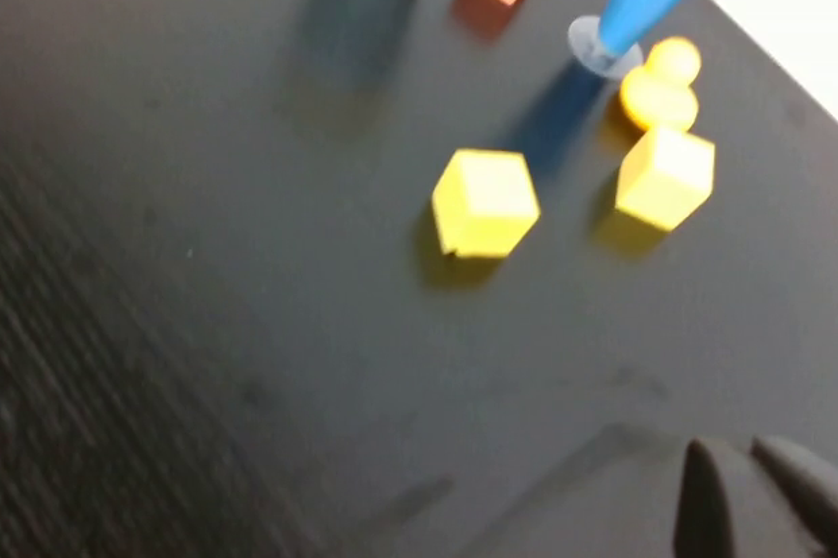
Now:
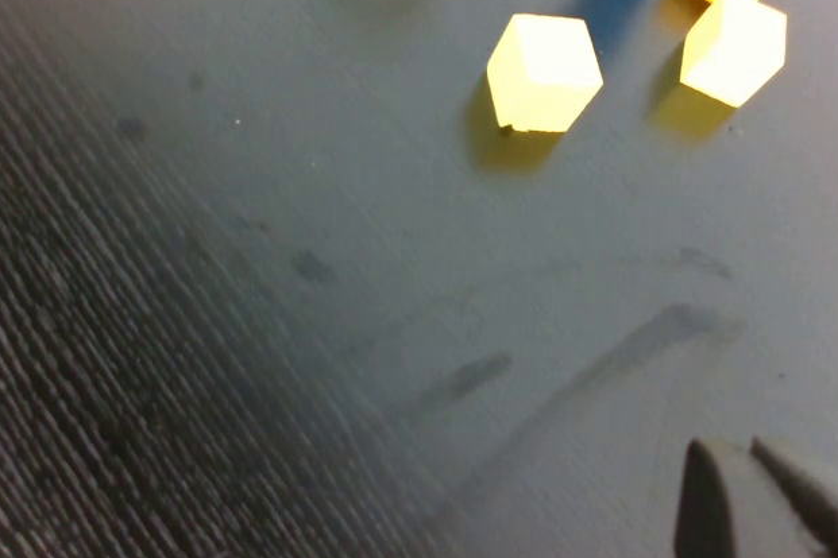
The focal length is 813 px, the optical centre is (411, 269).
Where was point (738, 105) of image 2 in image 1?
[672, 226]
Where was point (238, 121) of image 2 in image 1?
[190, 253]
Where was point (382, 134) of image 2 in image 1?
[331, 260]
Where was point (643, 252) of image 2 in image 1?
[582, 371]
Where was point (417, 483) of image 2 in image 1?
out of view
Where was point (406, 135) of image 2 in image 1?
[354, 261]
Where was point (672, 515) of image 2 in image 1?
out of view
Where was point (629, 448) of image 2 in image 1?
out of view
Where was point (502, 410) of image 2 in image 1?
[444, 535]
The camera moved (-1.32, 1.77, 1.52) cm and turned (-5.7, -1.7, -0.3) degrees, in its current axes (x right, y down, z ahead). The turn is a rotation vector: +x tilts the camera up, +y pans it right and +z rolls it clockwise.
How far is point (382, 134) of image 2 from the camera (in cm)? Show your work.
In image 1: (331, 260)
Lens distortion: small
Without the rotation = (331, 260) rotated by (5.7, 1.7, 0.3) degrees = (355, 179)
Parallax in y = 179 - 134 = 45 px
Pixels from centre = 179 - 269 = -90 px
Depth = (focal length · move down - pixels from centre · move ahead) / parallax = (813 · 1.77 - (-90) · 1.52) / 45 = (1439.01 - (-136.8)) / 45 = 1575.81 / 45 = 35.0 cm
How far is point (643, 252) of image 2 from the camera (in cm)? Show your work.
In image 1: (582, 371)
Lens distortion: small
Without the rotation = (582, 371) rotated by (5.7, 1.7, 0.3) degrees = (606, 291)
Parallax in y = 291 - 252 = 39 px
Pixels from centre = 291 - 269 = 22 px
Depth = (focal length · move down - pixels from centre · move ahead) / parallax = (813 · 1.77 - 22 · 1.52) / 39 = (1439.01 - 33.44) / 39 = 1405.57 / 39 = 36.0 cm
